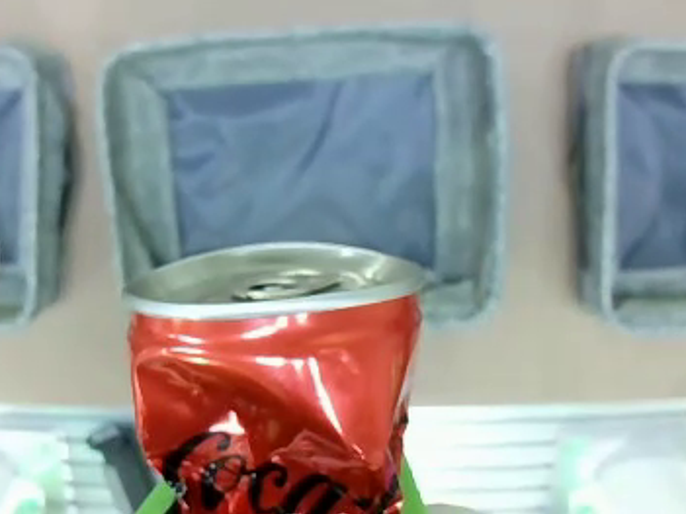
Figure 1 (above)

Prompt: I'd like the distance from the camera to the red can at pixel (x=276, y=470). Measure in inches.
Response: 5.0 inches

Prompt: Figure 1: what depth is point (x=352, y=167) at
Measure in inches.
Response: 22.5 inches

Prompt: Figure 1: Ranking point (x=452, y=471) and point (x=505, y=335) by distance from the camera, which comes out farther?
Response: Point (x=452, y=471)

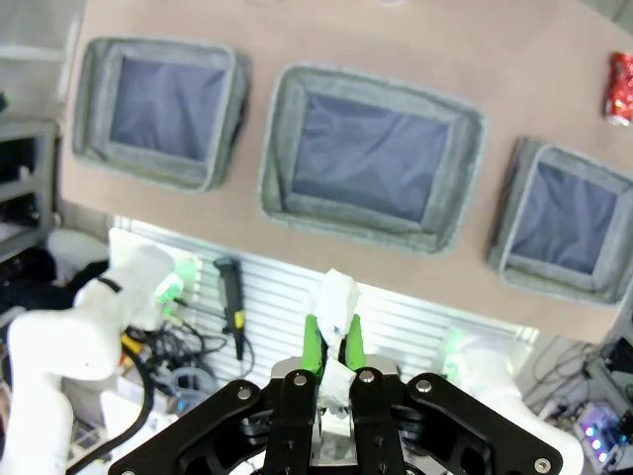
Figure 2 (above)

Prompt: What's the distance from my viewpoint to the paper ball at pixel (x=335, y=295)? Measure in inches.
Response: 5.5 inches

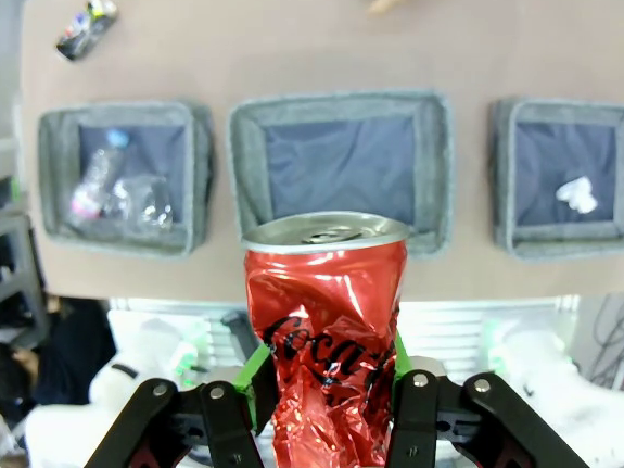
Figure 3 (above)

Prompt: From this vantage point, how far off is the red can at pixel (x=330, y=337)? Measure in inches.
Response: 5.0 inches

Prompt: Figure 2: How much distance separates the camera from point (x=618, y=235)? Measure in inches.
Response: 19.6 inches

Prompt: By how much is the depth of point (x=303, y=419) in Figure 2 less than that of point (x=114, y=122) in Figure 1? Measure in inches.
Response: 16.1 inches

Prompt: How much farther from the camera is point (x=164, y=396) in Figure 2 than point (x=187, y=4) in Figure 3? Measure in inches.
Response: 17.6 inches

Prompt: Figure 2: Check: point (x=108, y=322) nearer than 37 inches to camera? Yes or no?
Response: Yes

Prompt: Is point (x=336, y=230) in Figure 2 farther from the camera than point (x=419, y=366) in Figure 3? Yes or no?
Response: Yes

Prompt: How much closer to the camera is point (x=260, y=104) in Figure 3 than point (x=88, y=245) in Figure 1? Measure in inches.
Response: 3.2 inches

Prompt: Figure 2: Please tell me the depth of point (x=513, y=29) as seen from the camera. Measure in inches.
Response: 17.1 inches

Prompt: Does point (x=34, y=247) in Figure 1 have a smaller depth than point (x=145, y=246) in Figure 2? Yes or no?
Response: Yes

